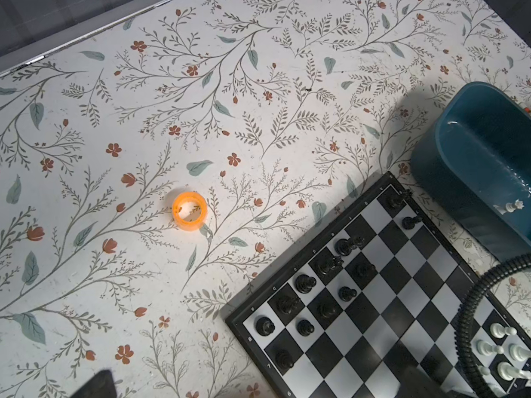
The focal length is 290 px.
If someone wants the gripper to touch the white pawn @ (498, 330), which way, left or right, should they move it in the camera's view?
Right
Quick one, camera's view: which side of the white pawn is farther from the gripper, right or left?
Right
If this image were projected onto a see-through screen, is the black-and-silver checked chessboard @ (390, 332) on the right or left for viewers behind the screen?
Left
